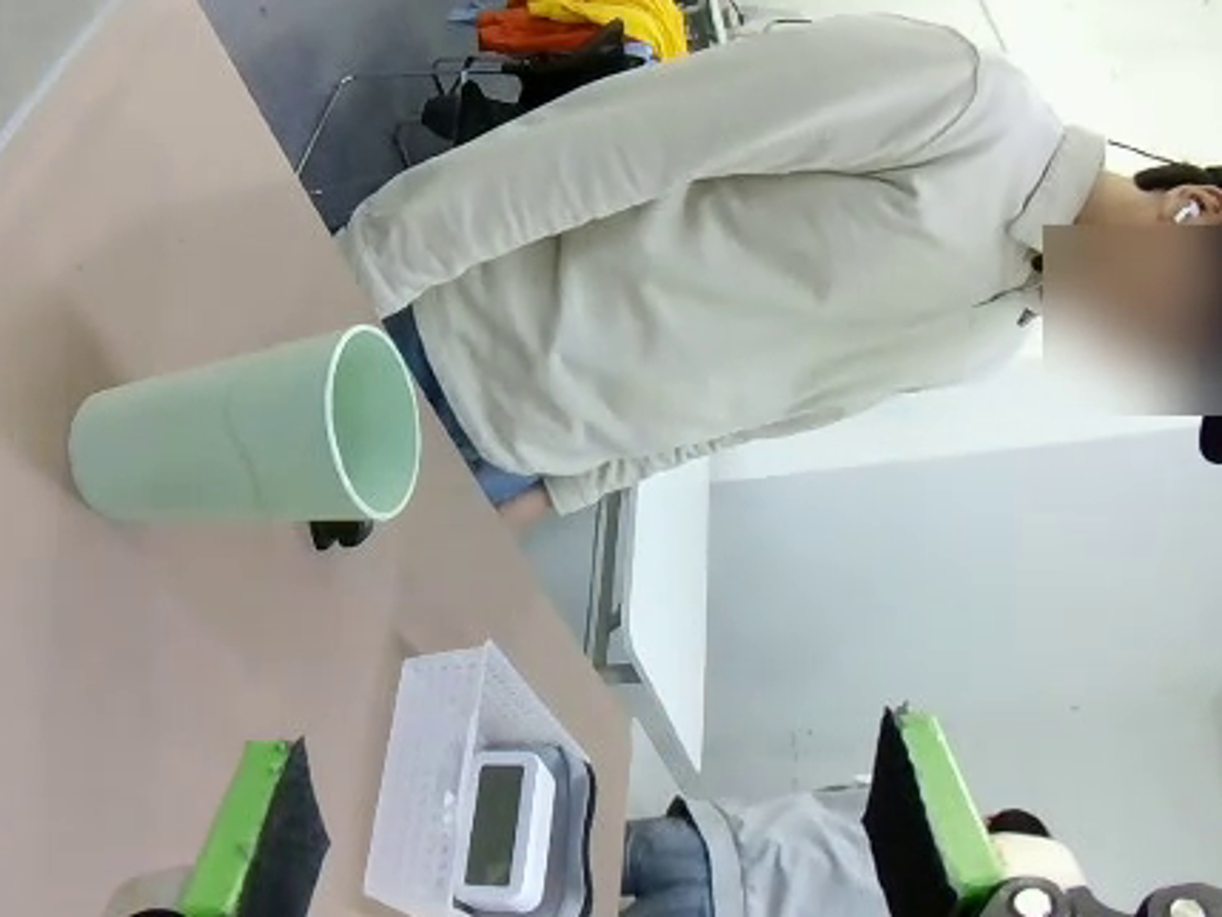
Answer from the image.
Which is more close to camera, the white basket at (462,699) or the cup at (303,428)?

the cup

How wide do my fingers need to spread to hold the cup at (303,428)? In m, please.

0.073 metres

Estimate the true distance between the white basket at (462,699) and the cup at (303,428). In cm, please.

39.9 centimetres

